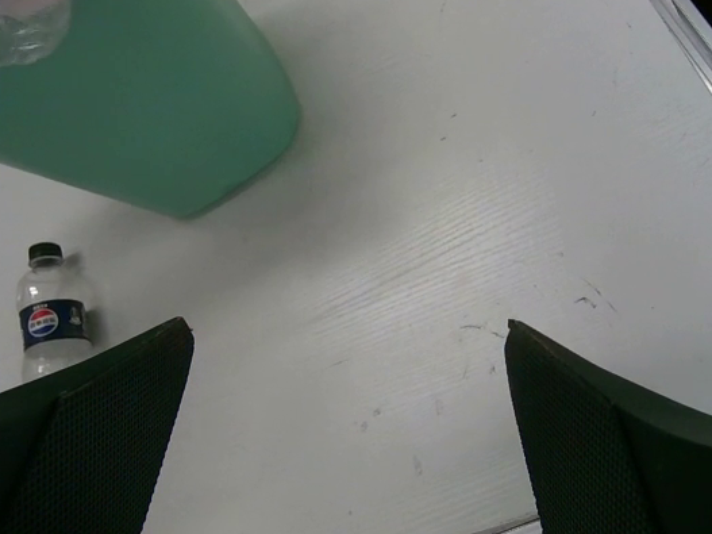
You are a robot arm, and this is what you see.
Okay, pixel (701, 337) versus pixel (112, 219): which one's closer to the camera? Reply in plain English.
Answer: That's pixel (701, 337).
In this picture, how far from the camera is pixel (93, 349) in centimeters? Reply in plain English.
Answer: Its depth is about 53.4 cm.
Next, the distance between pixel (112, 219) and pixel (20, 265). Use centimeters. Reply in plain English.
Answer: Looks like 13.2 cm.
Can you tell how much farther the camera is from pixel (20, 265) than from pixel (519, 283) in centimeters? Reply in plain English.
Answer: Approximately 18.9 cm.
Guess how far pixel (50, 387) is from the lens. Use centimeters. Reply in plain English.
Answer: I'd estimate 9.6 cm.
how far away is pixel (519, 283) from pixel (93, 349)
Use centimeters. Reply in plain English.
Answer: Close to 41.6 cm.
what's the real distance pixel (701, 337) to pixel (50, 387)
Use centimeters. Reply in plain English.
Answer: approx 39.3 cm
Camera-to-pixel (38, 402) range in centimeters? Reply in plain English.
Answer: Estimated at 8.8 cm.
